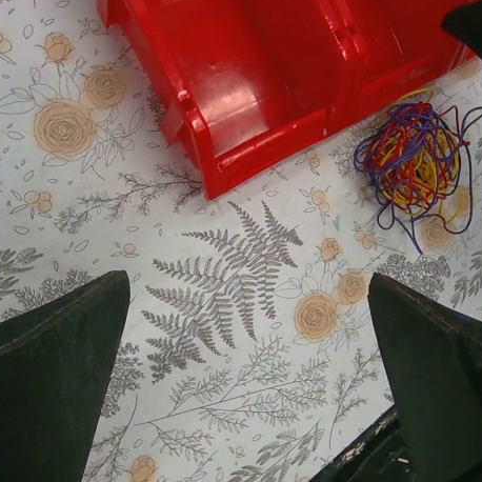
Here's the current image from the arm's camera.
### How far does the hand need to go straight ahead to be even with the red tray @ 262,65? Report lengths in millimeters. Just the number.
228

